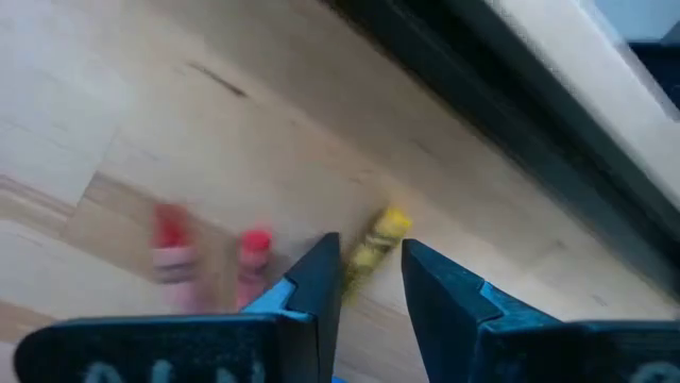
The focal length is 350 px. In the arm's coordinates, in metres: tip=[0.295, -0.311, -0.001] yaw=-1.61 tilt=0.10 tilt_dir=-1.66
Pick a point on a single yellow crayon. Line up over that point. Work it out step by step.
Single yellow crayon: at (379, 236)
Spot straight below the gripper: (378, 247)
Error right in the picture ≈ 0.000 m
Error up in the picture ≈ 0.004 m
Picture right, in the arm's axes = (cos(yaw), sin(yaw)) = (cos(-1.61), sin(-1.61)) = (-0.039, -0.999)
Picture up, in the arm's axes = (-sin(yaw), cos(yaw)) = (0.999, -0.039)
Move = error right · picture right + error up · picture up = 0.000 · (-0.039, -0.999) + 0.004 · (0.999, -0.039) = (0.004, 0.000) m
Target = tip + move = (0.295, -0.311) + (0.004, 0.000) = (0.299, -0.311) m
Distance to move = √(0.004² + 0.000²) = 0.004 m
Lined up before moving (within 0.02 m)? 0.004 < 0.02, so yes
